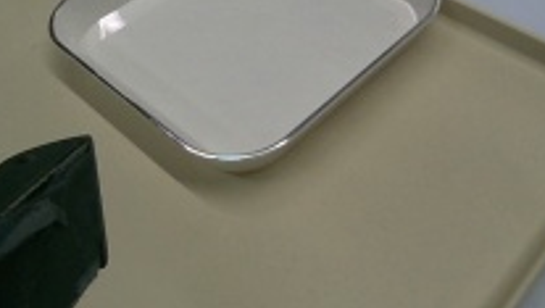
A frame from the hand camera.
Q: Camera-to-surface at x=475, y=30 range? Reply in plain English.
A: It's roughly 0.268 m from the lens.
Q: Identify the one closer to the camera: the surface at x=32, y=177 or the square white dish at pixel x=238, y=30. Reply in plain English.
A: The nearer one is the surface at x=32, y=177.
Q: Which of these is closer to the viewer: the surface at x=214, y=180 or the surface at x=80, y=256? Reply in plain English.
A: The surface at x=80, y=256 is nearer.
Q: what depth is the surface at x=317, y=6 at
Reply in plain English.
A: The depth is 0.296 m.
